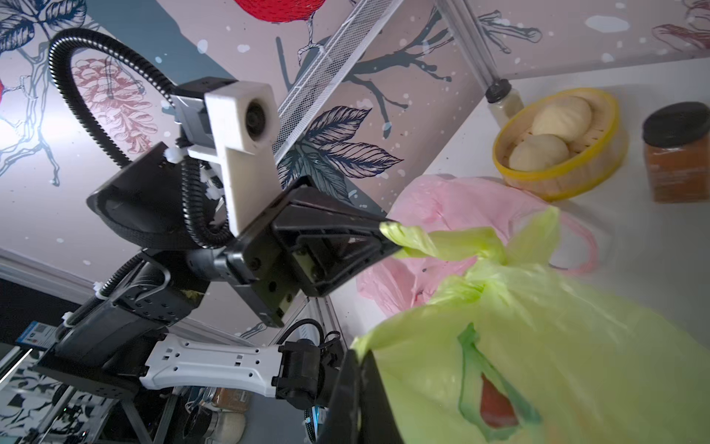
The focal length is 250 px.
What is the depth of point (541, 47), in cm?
55.4
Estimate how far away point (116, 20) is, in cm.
44.9
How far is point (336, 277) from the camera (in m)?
0.178
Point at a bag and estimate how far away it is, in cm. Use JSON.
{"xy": [440, 204], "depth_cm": 55.0}
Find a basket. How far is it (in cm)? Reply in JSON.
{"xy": [597, 150], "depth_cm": 33.1}
